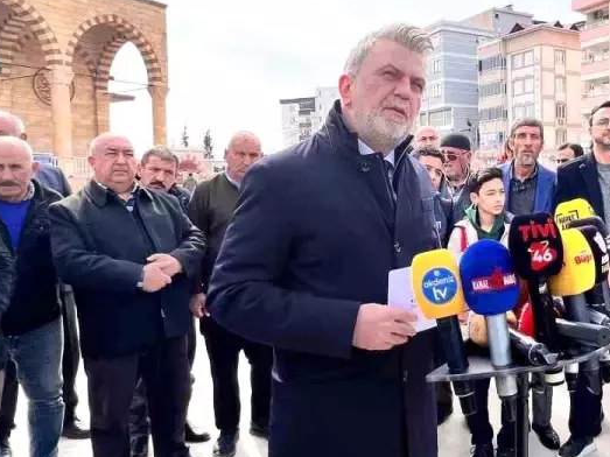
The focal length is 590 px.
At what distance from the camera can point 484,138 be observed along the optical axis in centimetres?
4893

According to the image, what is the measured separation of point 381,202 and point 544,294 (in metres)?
0.57

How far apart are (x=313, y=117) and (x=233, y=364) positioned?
77.8m

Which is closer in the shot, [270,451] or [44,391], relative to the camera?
[270,451]

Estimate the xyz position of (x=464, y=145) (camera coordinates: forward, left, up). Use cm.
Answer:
(510, -146, 76)

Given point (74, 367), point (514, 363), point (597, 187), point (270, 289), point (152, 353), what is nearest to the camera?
point (514, 363)

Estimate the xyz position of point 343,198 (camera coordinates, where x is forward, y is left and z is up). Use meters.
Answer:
(1.66, -0.12, 0.08)

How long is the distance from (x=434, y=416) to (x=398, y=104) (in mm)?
954

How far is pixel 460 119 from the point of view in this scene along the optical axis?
5136 centimetres

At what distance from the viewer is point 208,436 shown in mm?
4397

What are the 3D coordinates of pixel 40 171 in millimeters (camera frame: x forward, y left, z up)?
(5048, 1915, 446)

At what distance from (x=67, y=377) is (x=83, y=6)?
793 inches

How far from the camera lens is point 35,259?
3.80 m

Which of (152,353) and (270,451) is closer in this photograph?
(270,451)

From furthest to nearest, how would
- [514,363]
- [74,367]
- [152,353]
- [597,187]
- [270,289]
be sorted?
1. [74,367]
2. [152,353]
3. [597,187]
4. [270,289]
5. [514,363]

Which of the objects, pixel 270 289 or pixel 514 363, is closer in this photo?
pixel 514 363

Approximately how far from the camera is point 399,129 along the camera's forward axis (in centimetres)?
166

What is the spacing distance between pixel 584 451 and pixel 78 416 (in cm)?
381

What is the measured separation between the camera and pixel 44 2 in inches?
829

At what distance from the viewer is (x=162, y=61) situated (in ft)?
79.5

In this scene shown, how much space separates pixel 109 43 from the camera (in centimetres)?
2529

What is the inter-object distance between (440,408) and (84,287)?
2436mm

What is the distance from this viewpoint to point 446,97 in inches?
1990
